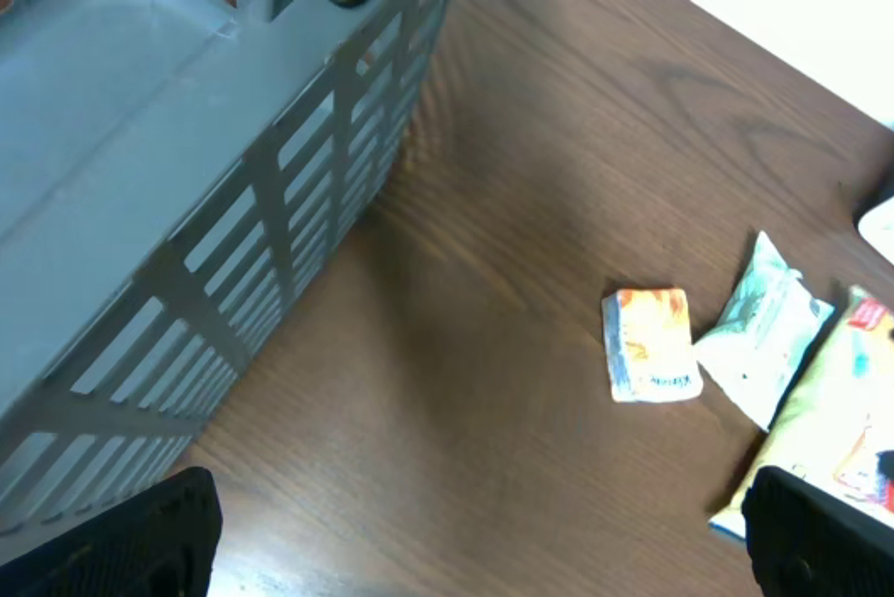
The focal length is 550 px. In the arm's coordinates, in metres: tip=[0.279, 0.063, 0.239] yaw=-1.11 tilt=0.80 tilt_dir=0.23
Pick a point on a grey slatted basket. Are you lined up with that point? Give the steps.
Grey slatted basket: at (103, 322)
Going straight down, the gripper lands at: (375, 489)
Error right in the image: about -0.074 m
Error up in the image: about 0.035 m
Image right, in the arm's axes = (cos(yaw), sin(yaw)) = (cos(-1.11), sin(-1.11)) = (0.445, -0.896)
Image up, in the arm's axes = (-sin(yaw), cos(yaw)) = (0.896, 0.445)
Move = error right * image right + error up * image up = -0.074 * (0.445, -0.896) + 0.035 * (0.896, 0.445) = (-0.002, 0.082) m
New position = tip + move = (0.279, 0.063) + (-0.002, 0.082) = (0.277, 0.145) m
Length of the move = sqrt((-0.002)^2 + 0.082^2) = 0.082 m
Lined up (within 0.02 m)? 0.082 >= 0.02, so no
